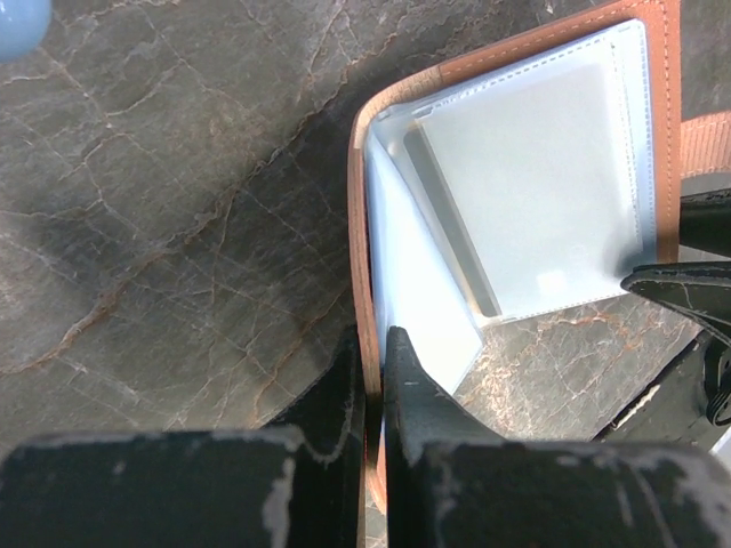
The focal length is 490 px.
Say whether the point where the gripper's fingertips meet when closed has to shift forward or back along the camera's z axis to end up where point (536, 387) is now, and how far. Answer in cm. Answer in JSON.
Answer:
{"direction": "forward", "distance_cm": 8.4}

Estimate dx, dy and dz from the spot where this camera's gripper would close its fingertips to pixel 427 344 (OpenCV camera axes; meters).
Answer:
(0.016, 0.004, 0.010)

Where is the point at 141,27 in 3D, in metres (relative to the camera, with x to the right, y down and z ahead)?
(-0.052, -0.057, 0.115)

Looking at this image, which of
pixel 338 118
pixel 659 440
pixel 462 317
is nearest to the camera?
pixel 338 118

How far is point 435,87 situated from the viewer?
0.133 metres

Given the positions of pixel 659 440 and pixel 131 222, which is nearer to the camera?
pixel 131 222

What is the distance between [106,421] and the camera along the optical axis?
13.5cm

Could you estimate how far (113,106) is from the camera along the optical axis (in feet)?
0.383

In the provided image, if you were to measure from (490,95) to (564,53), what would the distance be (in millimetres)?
20

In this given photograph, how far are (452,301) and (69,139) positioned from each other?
0.118 m

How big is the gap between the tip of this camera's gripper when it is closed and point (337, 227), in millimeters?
36

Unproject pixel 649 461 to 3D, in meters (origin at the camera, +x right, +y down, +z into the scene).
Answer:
(0.019, 0.012, 0.031)

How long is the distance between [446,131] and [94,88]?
0.085 meters

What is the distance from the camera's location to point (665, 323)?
0.932 ft

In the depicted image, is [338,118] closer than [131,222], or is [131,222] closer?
[131,222]

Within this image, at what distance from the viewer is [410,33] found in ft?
0.493

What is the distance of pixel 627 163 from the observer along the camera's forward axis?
13.7 centimetres

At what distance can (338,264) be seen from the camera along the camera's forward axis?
15.9cm

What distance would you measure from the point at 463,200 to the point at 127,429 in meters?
0.116

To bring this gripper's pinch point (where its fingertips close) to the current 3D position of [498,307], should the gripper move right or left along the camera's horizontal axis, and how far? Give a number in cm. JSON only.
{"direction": "right", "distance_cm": 4.5}

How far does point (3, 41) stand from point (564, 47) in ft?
0.370

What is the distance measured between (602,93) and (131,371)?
0.144 m

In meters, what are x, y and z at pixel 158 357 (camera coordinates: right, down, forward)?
(-0.057, 0.023, 0.138)

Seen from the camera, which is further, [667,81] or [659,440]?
[659,440]

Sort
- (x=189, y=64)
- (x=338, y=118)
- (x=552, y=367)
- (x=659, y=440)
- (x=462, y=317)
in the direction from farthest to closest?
(x=659, y=440) → (x=552, y=367) → (x=462, y=317) → (x=338, y=118) → (x=189, y=64)

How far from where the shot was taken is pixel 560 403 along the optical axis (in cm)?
24.7

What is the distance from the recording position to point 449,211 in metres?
0.149
